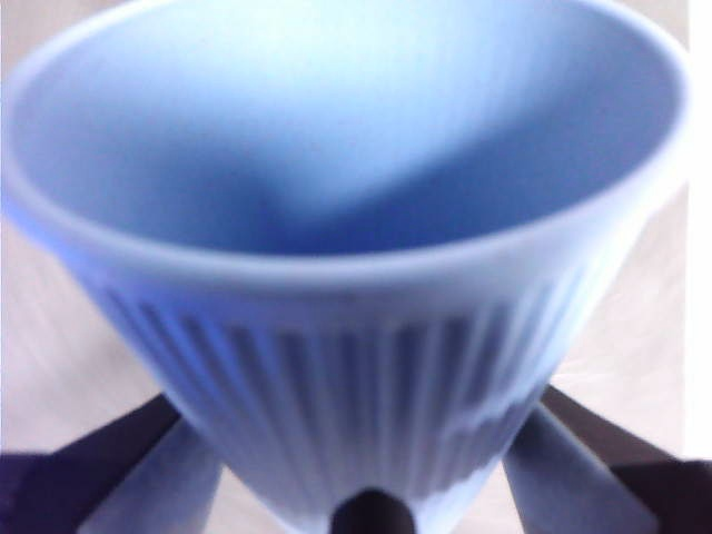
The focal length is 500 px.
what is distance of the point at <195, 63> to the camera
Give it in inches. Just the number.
3.6
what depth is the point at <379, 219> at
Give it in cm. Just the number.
11.9
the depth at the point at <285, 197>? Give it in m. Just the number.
0.113
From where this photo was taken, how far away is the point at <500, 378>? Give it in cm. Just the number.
6.4
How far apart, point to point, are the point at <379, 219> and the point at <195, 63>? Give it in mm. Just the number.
51
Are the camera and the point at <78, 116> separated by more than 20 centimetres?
no
